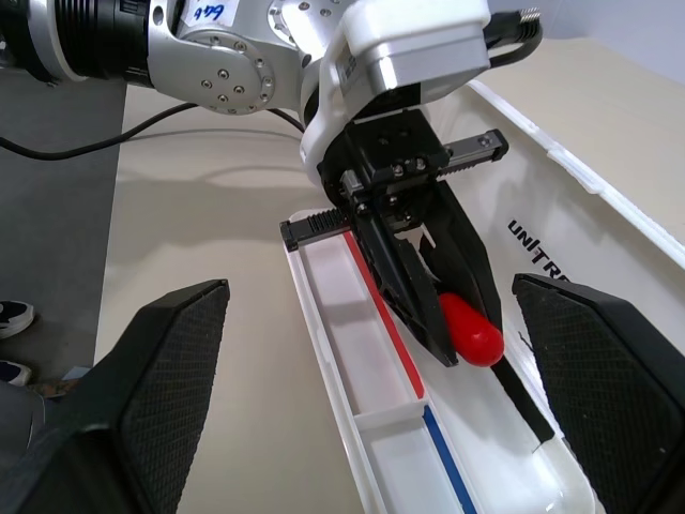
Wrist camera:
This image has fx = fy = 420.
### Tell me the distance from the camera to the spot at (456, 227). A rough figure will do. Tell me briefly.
Its depth is about 18 cm.

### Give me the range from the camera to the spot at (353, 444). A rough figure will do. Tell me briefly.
17 cm from the camera.

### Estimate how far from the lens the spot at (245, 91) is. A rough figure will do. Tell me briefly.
22 cm from the camera.

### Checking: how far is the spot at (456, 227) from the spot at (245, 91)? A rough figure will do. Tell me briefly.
That's roughly 13 cm.

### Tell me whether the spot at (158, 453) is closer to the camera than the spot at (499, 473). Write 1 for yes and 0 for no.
1

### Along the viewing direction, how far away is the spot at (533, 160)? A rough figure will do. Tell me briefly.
Somewhere near 18 cm.

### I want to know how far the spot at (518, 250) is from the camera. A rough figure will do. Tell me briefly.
About 19 cm from the camera.

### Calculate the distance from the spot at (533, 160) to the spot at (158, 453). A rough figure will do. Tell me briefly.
Somewhere around 18 cm.

